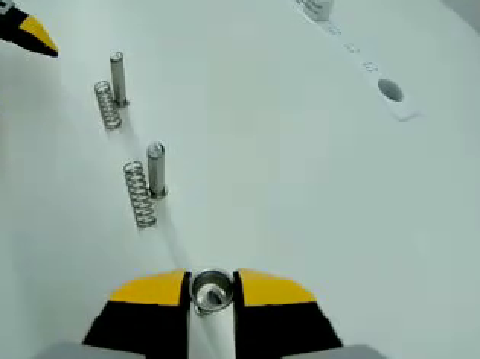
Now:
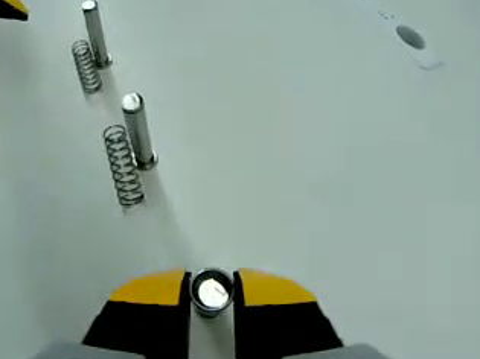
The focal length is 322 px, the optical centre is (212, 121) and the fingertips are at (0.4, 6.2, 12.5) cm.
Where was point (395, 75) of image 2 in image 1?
[377, 122]
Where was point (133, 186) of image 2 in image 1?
[148, 211]
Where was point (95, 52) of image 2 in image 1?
[116, 94]
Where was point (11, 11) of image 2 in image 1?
[42, 47]
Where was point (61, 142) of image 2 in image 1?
[85, 169]
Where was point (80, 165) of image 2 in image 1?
[99, 191]
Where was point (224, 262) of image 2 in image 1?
[222, 265]
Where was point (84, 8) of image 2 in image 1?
[112, 58]
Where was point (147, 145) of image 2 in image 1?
[161, 180]
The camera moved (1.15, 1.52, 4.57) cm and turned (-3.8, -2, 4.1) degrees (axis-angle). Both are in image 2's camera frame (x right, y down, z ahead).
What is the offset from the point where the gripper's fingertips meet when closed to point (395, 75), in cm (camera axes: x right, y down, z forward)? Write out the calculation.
Match in image 1: (377, 122)
Lens distortion: too large to triangulate
Depth ≈ 27.0 cm
Right of the camera ≈ 17.4 cm
Down from the camera ≈ -4.4 cm
Offset = (right, down, depth) - fingertips = (17.4, -4.4, 27.0) - (0.4, 6.2, 12.5) = (17.0, -10.6, 14.5) cm
Between the fingers? no
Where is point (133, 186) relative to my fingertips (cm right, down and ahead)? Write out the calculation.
Match in image 1: (148, 211)
Lens distortion: small
Corrected for the turn = (148, 211) rotated by (3.8, 2, -4.1) degrees = (166, 192)
Shift in x = 166 - 133 = 33 px
Pixels from centre = 166 - 212 = -46 px
Depth = (focal length × move right - pixels from centre × move ahead) / shift = (322 × 1.15 - (-46) × 4.57) / 33 = (370.3 - (-210.22)) / 33 = 580.52 / 33 = 17.6 cm
Right of the camera ≈ -4.5 cm
Down from the camera ≈ 3.7 cm
Offset = (right, down, depth) - fingertips = (-4.5, 3.7, 17.6) - (0.4, 6.2, 12.5) = (-4.9, -2.5, 5.1) cm
Between the fingers? no
